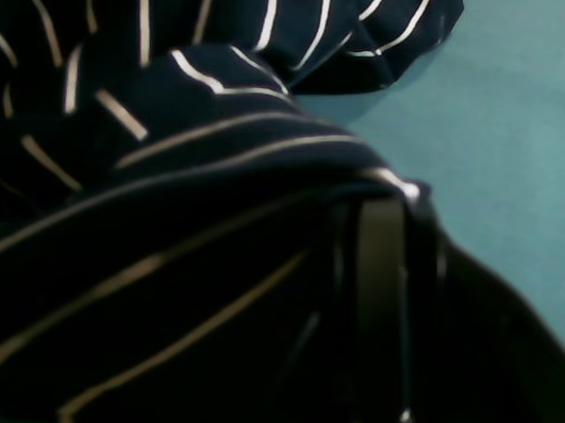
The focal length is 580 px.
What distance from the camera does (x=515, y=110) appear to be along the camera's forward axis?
0.380 meters

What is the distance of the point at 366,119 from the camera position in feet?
1.200

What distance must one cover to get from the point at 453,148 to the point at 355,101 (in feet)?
0.224

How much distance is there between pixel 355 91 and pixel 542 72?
14.0cm

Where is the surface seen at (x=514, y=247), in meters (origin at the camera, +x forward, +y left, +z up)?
(0.337, -0.142, -0.021)

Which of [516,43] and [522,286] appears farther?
[516,43]

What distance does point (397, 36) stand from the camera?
361 mm

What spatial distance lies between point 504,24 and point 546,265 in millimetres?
184

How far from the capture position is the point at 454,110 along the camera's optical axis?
0.375 meters

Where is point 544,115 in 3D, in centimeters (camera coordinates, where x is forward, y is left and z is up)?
(38.0, -17.9, 6.7)

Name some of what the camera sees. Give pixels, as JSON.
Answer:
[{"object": "striped fabric", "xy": [64, 193]}]

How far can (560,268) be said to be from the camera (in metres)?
0.334

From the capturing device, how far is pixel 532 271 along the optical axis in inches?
13.06

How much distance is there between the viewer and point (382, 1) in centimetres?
34.9

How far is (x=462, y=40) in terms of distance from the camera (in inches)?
15.73
